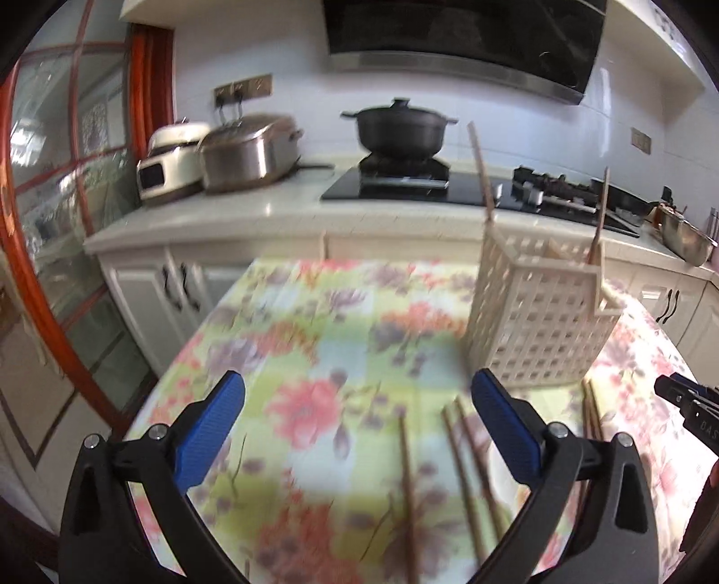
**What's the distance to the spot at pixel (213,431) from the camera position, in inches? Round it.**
3 inches or so.

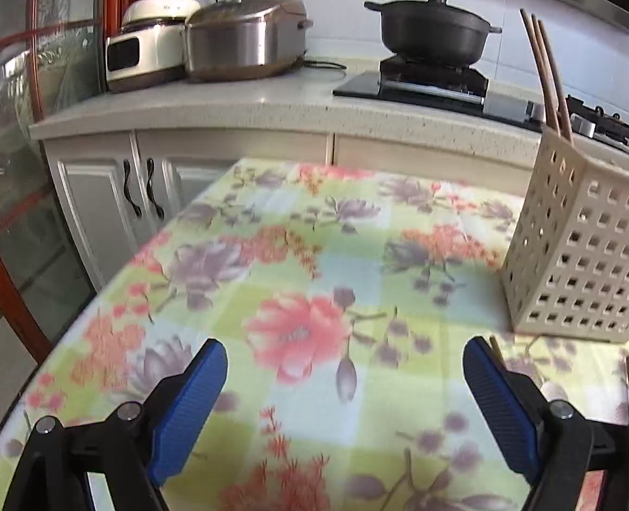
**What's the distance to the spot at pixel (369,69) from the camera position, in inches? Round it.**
33 inches or so.

